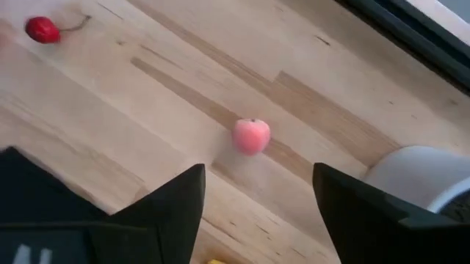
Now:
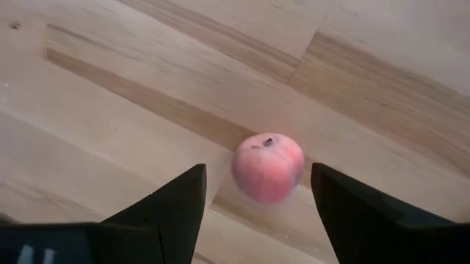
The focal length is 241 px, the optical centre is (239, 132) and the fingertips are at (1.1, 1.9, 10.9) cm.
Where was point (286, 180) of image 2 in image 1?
[260, 141]
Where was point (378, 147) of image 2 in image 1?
[310, 134]
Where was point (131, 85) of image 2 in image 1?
[178, 84]
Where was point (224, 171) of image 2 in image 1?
[222, 142]
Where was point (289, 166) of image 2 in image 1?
[263, 133]
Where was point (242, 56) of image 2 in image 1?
[243, 77]
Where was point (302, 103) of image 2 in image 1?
[272, 106]
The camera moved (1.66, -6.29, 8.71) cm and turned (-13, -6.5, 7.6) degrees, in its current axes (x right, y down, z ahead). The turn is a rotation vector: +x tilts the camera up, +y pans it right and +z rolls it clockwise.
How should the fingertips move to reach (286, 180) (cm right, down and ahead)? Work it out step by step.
Match in image 1: (260, 141)
Lens distortion: small
With the camera's turn undone = (260, 141) rotated by (13, 6.5, -7.6) degrees = (286, 81)
Shift in y = 81 − 180 = -99 px
Pixels from centre = 81 − 132 = -51 px
Depth = (focal length × move down − pixels from centre × move ahead) / shift = (241 × (-6.29) − (-51) × 8.71) / (-99) = (-1515.89 − (-444.21)) / (-99) = -1071.68 / (-99) = 10.8 cm
Right of the camera = (x − centre x) × depth / focal length = (286 − 239) × 10.8 / 241 = 2.1 cm
Down from the camera = (y − centre y) × depth / focal length = (180 − 132) × 10.8 / 241 = 2.2 cm
From the fingertips = (right, down, depth) − fingertips = (2.1, 2.2, 10.8) − (1.1, 1.9, 10.9) = (1.0, 0.3, -0.1) cm
Would the fingertips close on that exact spot? yes
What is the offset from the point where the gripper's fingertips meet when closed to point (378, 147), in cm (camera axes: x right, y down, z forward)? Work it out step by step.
Match in image 1: (310, 134)
Lens distortion: small
With the camera's turn undone = (310, 134) rotated by (13, 6.5, -7.6) degrees = (339, 65)
Shift in y = 65 − 147 = -82 px
Pixels from centre = 65 − 132 = -67 px
Depth = (focal length × move down − pixels from centre × move ahead) / shift = (241 × (-6.29) − (-67) × 8.71) / (-82) = (-1515.89 − (-583.57)) / (-82) = -932.32 / (-82) = 11.4 cm
Right of the camera = (x − centre x) × depth / focal length = (378 − 239) × 11.4 / 241 = 6.6 cm
Down from the camera = (y − centre y) × depth / focal length = (147 − 132) × 11.4 / 241 = 0.7 cm
From the fingertips = (right, down, depth) − fingertips = (6.6, 0.7, 11.4) − (1.1, 1.9, 10.9) = (5.5, -1.2, 0.5) cm
Would the fingertips close on that exact spot? no
